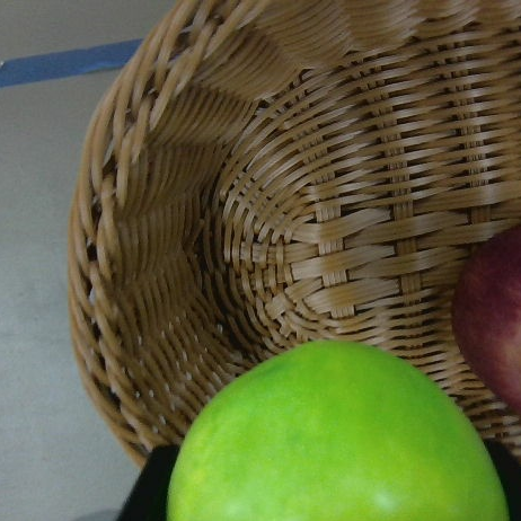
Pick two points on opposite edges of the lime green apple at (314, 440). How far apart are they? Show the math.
Real span ≈ 7.4 cm
Edges: (184, 440), (480, 440)
Apparent span = 480 - 184 = 296 px
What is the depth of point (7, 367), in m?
0.250
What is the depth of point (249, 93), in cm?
19.9
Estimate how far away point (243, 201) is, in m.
0.225
